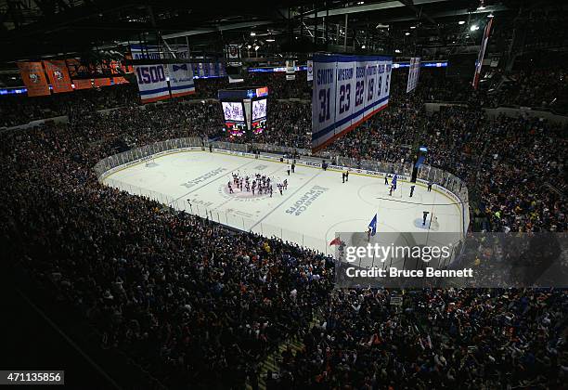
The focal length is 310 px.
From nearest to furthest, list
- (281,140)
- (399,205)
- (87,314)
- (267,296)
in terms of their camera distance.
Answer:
1. (87,314)
2. (267,296)
3. (399,205)
4. (281,140)

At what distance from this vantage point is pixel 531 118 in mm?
24906

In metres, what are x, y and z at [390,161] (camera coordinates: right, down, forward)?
(9.80, -3.12, 28.53)

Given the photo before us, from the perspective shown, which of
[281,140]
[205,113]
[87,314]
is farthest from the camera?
[205,113]

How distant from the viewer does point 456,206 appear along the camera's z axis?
21.8 meters

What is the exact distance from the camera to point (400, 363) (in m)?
7.38

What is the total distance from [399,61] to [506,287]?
87.0 feet

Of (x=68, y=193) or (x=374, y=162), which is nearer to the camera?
(x=68, y=193)

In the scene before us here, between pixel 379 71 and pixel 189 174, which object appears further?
pixel 189 174

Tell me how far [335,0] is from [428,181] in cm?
2212

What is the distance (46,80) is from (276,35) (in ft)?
52.7

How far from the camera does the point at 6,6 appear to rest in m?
14.7

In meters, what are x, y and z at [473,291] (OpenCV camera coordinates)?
(7.30, 3.69, 11.89)

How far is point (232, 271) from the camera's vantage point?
40.0ft

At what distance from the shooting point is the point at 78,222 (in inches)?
561

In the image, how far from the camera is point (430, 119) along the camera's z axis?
31844 millimetres

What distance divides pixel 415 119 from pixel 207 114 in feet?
98.2

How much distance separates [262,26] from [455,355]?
18.0 m

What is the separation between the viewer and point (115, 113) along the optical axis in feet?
134

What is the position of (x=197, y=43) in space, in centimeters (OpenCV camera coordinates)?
(-700, -1224, 2495)

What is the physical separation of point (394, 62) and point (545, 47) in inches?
461

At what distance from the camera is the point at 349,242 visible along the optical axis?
17750 millimetres
